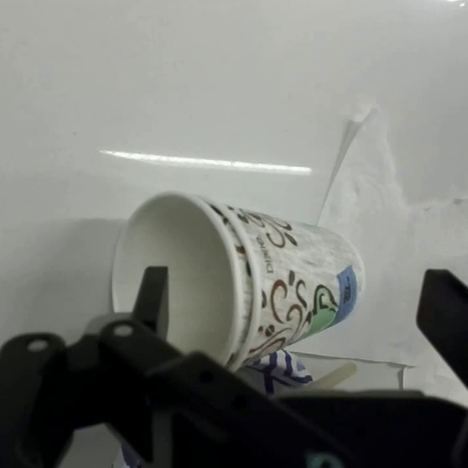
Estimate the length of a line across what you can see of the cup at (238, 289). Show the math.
True size ≈ 13.3 cm
Edges: (114, 258), (348, 317)
Size in pixels = sqrt((348 - 114)^2 + (317 - 258)^2) = 241 px
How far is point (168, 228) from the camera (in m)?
0.235
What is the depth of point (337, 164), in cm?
32.5
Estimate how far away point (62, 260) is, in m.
0.230
